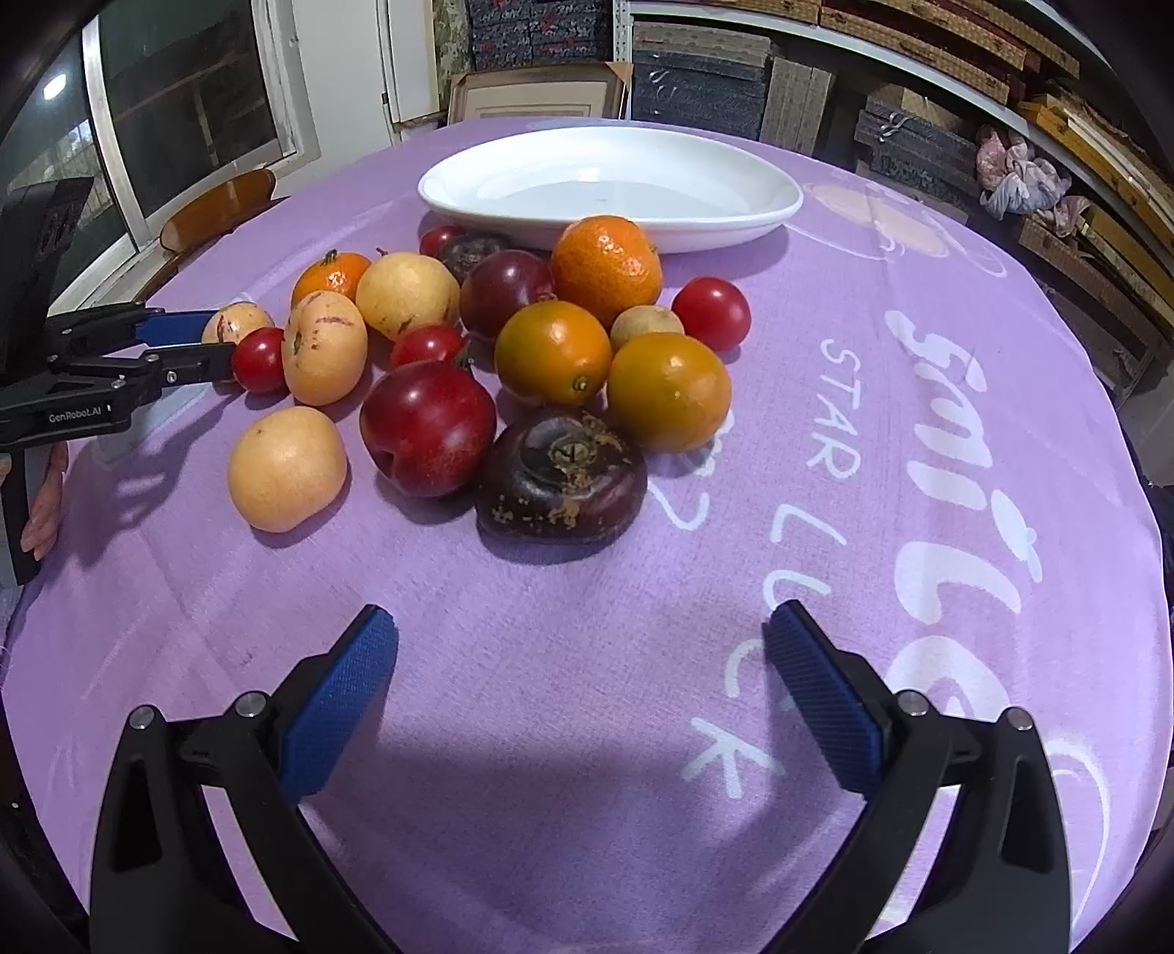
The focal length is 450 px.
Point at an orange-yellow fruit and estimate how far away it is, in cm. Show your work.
Position in the image: (666, 382)
Edge pixels: (607, 392), (730, 392)
Size in pixels = 730 − 607 = 123 px
Real size ≈ 3.7 cm
Distance = focal length × real size / size in pixels = 450 × 3.7 / 123 = 13.5 cm
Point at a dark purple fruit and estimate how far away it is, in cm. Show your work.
Position in the image: (560, 478)
Edge pixels: (483, 467), (646, 484)
Size in pixels = √((646 − 483)² + (484 − 467)²) = 164 px
Real size ≈ 4.5 cm
Distance = focal length × real size / size in pixels = 450 × 4.5 / 164 = 12.3 cm
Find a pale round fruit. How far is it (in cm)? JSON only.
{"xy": [287, 465], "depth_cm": 11.8}
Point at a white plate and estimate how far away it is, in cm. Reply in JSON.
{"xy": [698, 194], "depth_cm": 28.3}
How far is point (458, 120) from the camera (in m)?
1.147
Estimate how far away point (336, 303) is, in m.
0.146
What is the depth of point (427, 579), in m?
0.125
